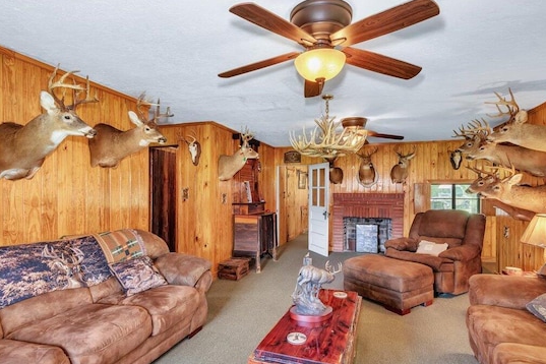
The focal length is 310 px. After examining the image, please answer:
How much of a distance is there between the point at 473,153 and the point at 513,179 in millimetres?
488

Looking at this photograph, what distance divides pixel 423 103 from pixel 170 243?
4.27m

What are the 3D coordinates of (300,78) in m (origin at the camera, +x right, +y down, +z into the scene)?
(0.26, -0.96, 2.88)

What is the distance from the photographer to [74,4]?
1798 millimetres

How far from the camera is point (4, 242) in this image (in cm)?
241

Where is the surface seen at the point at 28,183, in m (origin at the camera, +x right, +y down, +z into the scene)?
(-2.00, 0.02, 2.59)

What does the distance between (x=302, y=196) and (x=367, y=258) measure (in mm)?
6030

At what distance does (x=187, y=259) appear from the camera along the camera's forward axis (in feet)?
10.0

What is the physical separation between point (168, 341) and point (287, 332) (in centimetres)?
115

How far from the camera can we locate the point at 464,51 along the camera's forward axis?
2281mm

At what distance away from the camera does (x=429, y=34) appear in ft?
6.65

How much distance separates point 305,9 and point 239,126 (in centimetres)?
345

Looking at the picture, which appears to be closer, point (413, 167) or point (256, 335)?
point (256, 335)

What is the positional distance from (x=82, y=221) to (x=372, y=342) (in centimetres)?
297

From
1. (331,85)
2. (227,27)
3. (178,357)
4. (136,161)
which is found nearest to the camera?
(227,27)

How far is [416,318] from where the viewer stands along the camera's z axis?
127 inches

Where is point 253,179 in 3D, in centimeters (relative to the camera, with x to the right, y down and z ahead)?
(-38, -4, 621)

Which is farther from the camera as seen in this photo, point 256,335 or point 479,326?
point 256,335

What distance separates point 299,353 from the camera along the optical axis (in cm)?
171

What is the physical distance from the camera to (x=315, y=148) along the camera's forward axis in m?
3.44

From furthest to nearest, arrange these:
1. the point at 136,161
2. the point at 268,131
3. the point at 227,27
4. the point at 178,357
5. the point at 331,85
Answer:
the point at 268,131
the point at 136,161
the point at 331,85
the point at 178,357
the point at 227,27

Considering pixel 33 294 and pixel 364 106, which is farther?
pixel 364 106

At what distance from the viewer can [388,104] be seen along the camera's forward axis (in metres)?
3.68
